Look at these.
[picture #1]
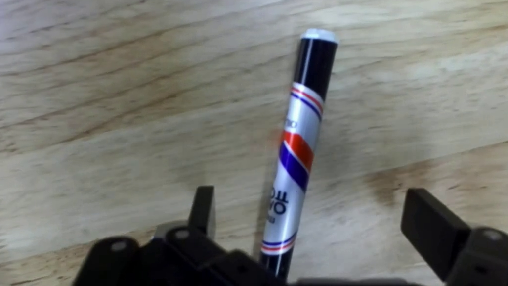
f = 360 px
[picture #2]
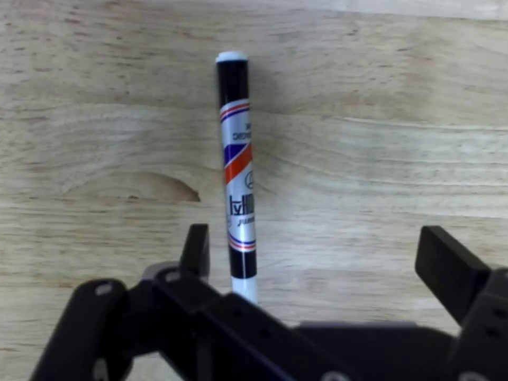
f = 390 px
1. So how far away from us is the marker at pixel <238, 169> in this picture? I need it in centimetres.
Approximately 19.6 cm.
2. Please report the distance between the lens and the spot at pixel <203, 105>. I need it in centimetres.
Approximately 20.6 cm.
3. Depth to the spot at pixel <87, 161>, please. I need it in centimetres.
Approximately 21.2 cm.
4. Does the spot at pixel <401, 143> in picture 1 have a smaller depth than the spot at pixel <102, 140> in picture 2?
Yes.
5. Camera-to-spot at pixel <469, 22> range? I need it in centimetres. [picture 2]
Approximately 19.9 cm.
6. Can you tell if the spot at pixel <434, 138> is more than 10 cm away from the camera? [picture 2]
Yes.
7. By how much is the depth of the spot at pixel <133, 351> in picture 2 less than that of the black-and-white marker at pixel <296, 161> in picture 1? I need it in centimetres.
4.7 cm.
